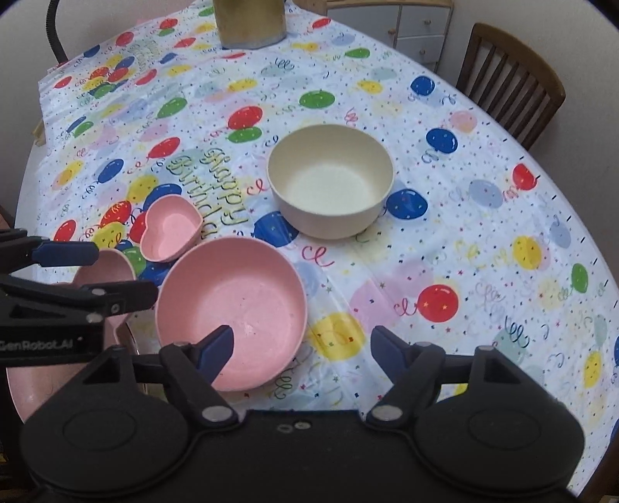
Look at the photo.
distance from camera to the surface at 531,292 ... 23.9 centimetres.
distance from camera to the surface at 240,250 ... 22.2 centimetres.
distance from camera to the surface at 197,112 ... 35.8 centimetres.
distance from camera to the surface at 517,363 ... 21.3 centimetres.
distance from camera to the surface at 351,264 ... 25.9 centimetres.
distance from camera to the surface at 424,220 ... 27.5 centimetres.
